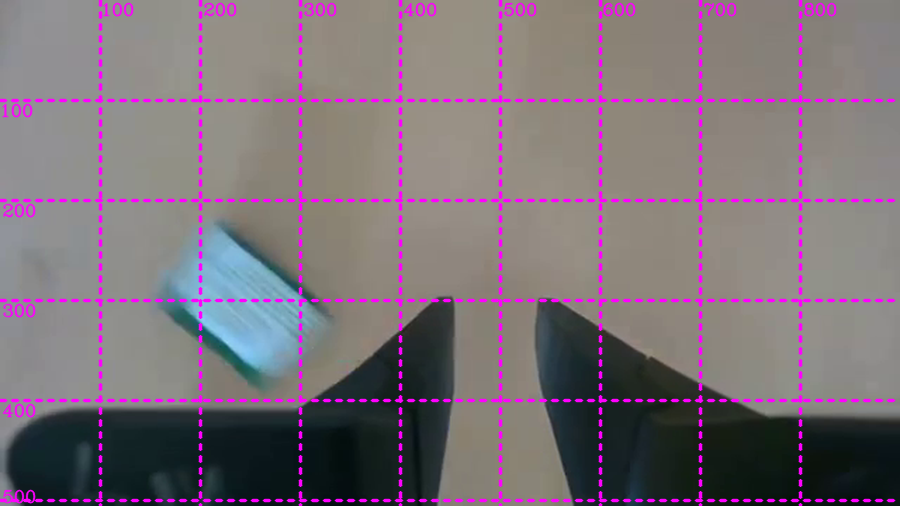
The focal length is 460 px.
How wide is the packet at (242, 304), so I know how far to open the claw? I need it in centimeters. 4
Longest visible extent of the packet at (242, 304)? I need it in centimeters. 6
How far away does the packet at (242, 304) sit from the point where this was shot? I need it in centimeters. 16
